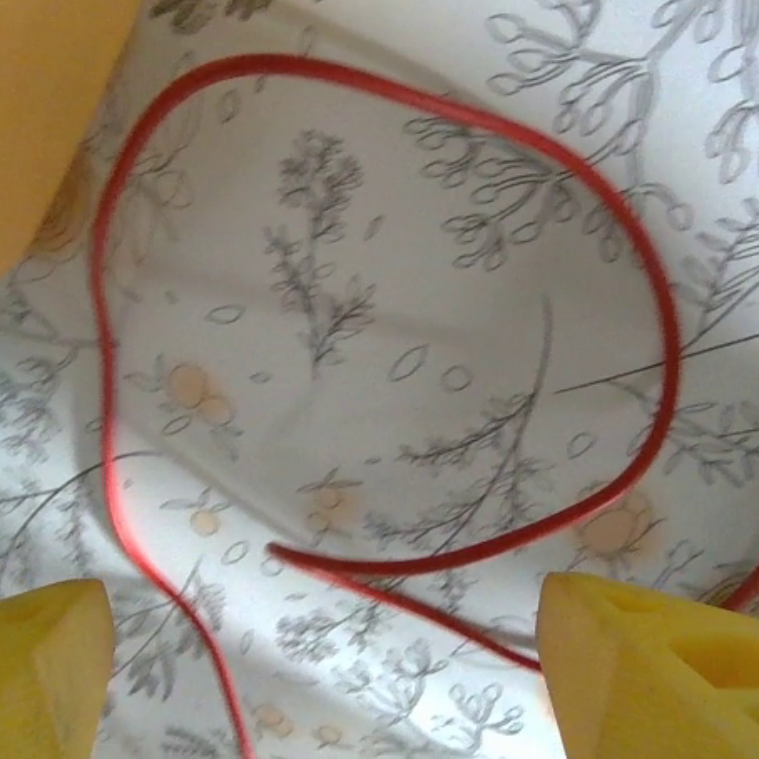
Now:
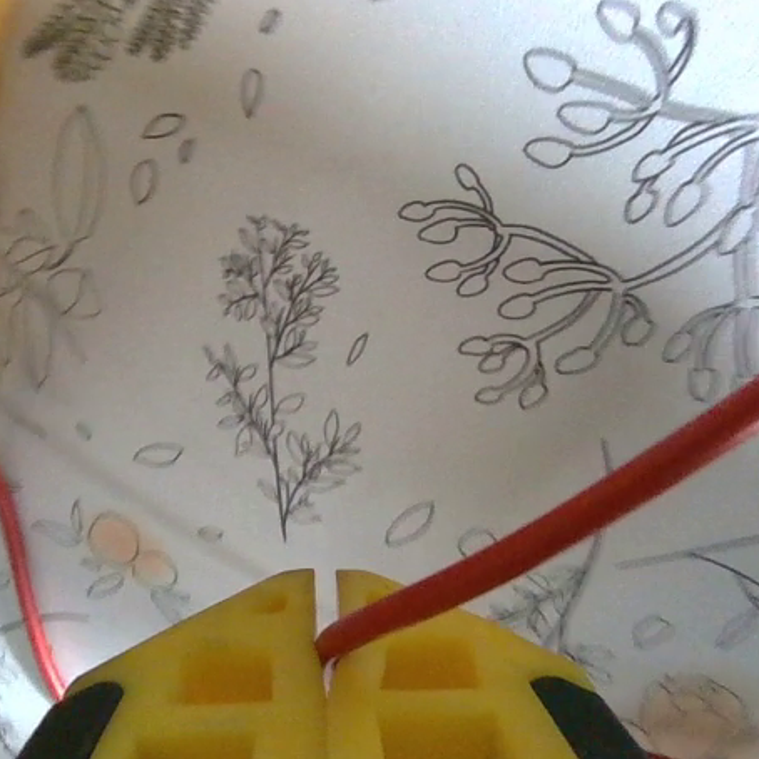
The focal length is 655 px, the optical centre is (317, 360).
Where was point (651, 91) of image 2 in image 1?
[570, 42]
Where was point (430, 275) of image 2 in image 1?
[425, 172]
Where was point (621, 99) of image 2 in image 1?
[551, 48]
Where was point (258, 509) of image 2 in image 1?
[296, 355]
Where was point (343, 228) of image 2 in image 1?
[366, 138]
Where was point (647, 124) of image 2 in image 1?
[569, 65]
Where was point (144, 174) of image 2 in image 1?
[229, 101]
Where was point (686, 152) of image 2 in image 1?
[594, 84]
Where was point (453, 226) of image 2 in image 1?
[441, 136]
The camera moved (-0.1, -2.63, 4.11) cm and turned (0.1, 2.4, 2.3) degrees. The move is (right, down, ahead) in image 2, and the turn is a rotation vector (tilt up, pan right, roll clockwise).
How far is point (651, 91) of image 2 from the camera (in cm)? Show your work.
Same point in image 1: (570, 42)
Lens distortion: small
Without the rotation = (570, 42) rotated by (-0.1, -2.4, -2.3) degrees = (526, 39)
Parallax in x = 526 - 651 = -125 px
Pixels from centre = 526 - 317 = 209 px
Depth = (focal length * move right - pixels from centre * move ahead) / parallax = (655 * (-0.1) - 209 * 4.11) / (-125) = (-65.5 - 858.99) / (-125) = -924.49 / (-125) = 7.4 cm
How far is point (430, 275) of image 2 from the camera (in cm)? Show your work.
Same point in image 1: (425, 172)
Lens distortion: small
Without the rotation = (425, 172) rotated by (-0.1, -2.4, -2.3) degrees = (389, 171)
Parallax in y = 171 - 275 = -104 px
Pixels from centre = 171 - 360 = -189 px
Depth = (focal length * move down - pixels from centre * move ahead) / parallax = (655 * (-2.63) - (-189) * 4.11) / (-104) = (-1722.65 - (-776.79)) / (-104) = -945.86 / (-104) = 9.1 cm
